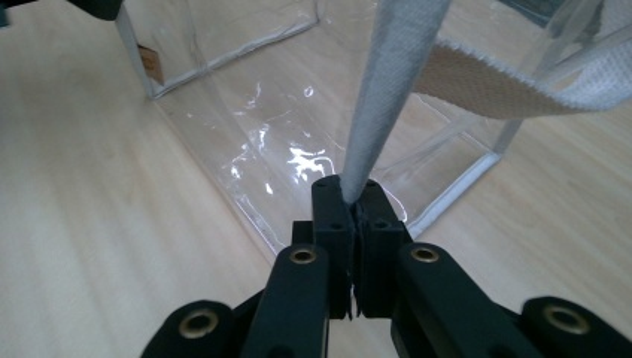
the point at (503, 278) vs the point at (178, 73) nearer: the point at (503, 278)
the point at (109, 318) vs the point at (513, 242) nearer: the point at (109, 318)
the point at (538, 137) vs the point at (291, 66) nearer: the point at (538, 137)
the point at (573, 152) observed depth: 300 millimetres
